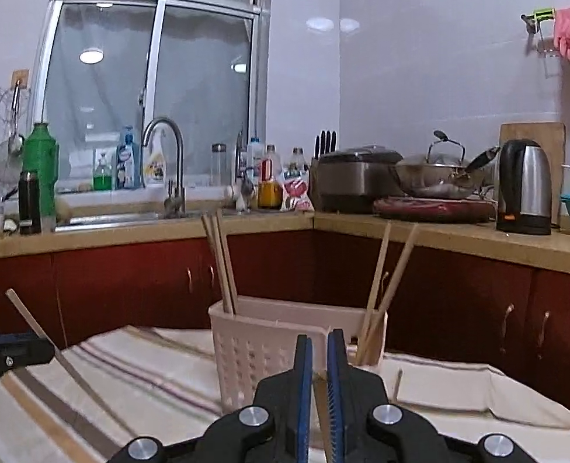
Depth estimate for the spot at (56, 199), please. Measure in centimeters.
approx. 113.6cm

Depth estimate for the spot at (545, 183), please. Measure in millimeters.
approx. 676mm

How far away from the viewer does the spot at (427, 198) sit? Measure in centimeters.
approx. 99.5cm

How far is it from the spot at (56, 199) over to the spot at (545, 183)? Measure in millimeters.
approx. 1534mm

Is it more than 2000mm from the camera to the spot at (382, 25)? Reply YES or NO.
NO

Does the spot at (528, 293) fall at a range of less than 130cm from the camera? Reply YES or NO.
YES

